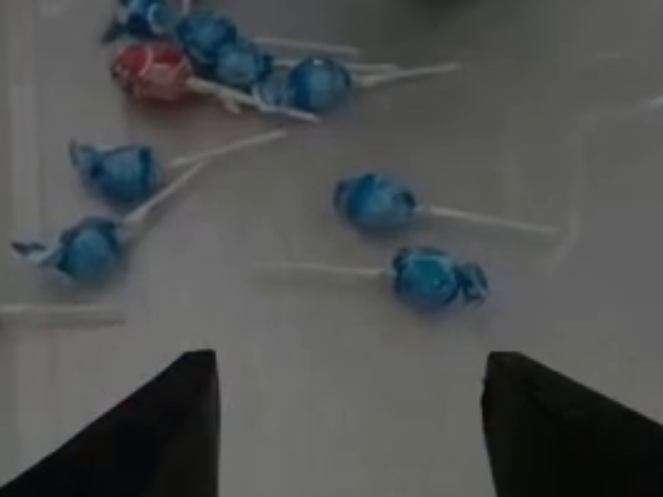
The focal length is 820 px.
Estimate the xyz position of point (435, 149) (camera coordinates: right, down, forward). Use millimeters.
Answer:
(42, -41, 340)

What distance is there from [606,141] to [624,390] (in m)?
0.108

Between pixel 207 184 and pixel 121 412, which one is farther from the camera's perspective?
pixel 207 184

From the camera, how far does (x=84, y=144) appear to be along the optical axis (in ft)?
1.111

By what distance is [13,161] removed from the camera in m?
0.334

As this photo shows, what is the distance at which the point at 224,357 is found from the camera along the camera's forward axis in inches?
11.53

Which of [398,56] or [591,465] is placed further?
[398,56]

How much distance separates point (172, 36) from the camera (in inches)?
13.86

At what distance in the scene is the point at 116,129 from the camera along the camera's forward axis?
13.54 inches

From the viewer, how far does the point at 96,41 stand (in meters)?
0.369

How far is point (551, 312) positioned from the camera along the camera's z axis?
303 millimetres

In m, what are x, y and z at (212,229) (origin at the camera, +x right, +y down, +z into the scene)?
(-0.047, -0.007, 0.319)

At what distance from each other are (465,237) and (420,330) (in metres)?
0.044

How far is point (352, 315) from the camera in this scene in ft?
0.991

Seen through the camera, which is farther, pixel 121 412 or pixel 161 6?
pixel 161 6

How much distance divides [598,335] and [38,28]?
0.912 ft

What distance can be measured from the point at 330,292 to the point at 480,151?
90mm

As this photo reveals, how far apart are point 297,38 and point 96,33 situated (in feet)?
0.306

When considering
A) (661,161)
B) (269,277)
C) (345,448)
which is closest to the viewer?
(345,448)

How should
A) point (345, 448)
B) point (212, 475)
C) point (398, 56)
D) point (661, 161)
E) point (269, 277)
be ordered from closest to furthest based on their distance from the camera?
point (212, 475) < point (345, 448) < point (269, 277) < point (661, 161) < point (398, 56)

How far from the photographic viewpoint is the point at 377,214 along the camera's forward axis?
0.308 m

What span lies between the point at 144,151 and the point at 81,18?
3.93 inches

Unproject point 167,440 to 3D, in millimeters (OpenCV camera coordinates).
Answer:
(-16, 18, 76)
